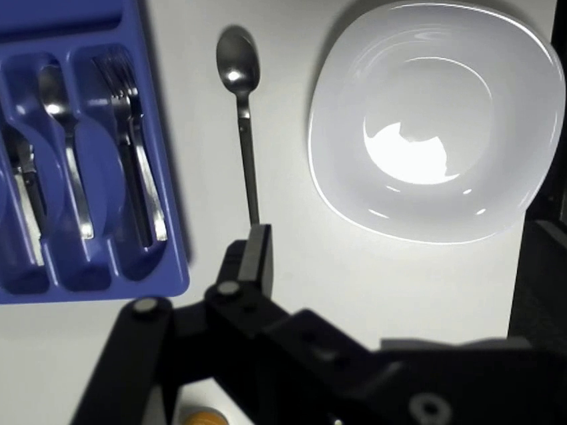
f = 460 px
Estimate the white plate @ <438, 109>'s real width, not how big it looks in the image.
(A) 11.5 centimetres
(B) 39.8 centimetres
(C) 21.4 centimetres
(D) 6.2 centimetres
(C) 21.4 centimetres

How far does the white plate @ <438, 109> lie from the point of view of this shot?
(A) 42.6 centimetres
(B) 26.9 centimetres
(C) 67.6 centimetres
(A) 42.6 centimetres

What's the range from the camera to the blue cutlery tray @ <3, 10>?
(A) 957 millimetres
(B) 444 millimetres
(B) 444 millimetres

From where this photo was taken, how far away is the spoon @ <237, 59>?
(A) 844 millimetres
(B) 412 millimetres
(B) 412 millimetres

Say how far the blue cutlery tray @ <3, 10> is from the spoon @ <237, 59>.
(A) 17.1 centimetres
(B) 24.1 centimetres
(B) 24.1 centimetres

